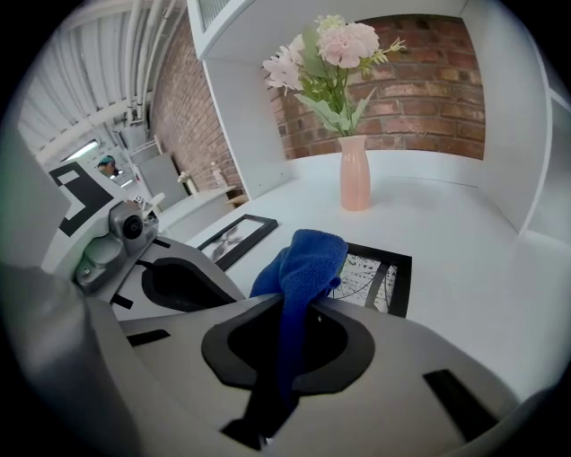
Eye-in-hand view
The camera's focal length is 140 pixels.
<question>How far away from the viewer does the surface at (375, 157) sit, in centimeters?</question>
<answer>about 33.8 centimeters</answer>
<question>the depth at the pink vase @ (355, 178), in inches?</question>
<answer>about 8.0 inches</answer>
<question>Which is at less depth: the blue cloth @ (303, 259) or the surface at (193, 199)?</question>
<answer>the blue cloth @ (303, 259)</answer>
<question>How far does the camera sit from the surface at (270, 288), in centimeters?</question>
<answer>about 11.2 centimeters</answer>
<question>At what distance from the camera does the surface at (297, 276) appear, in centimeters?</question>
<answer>about 9.6 centimeters</answer>
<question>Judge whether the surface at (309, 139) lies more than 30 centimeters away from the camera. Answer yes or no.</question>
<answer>yes</answer>
